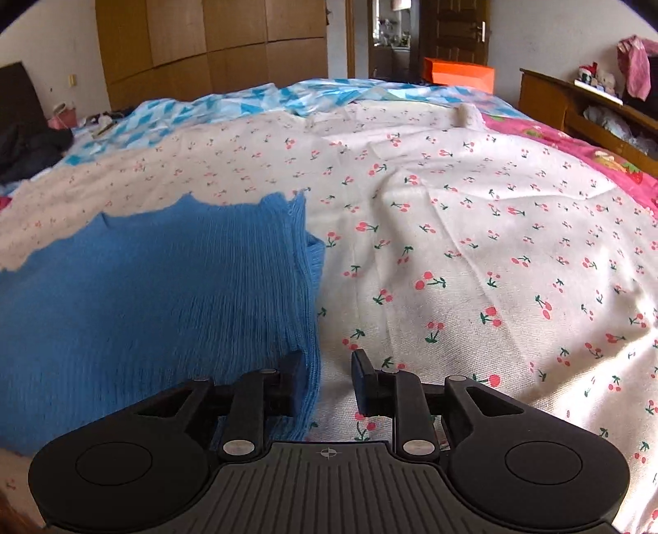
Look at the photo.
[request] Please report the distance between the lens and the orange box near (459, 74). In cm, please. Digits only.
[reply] 83.7
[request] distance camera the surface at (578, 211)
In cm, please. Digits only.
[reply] 24.0
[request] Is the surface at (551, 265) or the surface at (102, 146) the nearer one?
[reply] surface at (551, 265)
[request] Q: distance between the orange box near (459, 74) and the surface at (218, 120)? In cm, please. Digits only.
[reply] 86.3
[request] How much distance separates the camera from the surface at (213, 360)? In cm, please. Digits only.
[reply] 13.5
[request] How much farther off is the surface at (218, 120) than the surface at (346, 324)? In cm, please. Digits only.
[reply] 35.3
